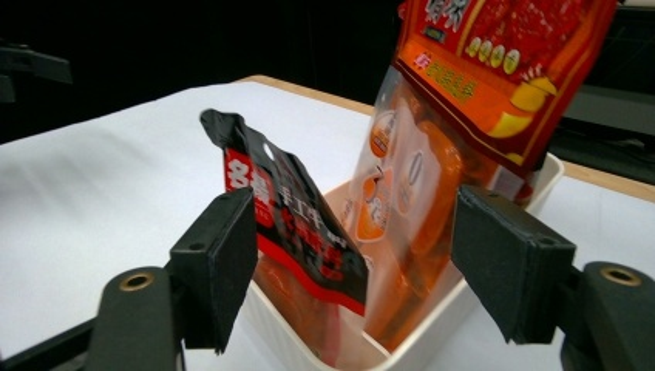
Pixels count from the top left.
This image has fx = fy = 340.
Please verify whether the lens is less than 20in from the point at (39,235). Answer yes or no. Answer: yes
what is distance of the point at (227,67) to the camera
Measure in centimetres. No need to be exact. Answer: Seen from the camera, the point at (227,67) lies at a depth of 148cm.
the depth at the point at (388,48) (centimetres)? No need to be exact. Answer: The range from the camera to the point at (388,48) is 163cm.
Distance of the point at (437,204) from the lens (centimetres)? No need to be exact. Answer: Relative to the camera, the point at (437,204) sits at a depth of 15cm.
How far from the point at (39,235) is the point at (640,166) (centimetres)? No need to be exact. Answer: The 3D distance between the point at (640,166) and the point at (39,235) comes to 216cm.
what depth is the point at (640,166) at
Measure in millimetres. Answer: The distance from the camera to the point at (640,166) is 1572mm.
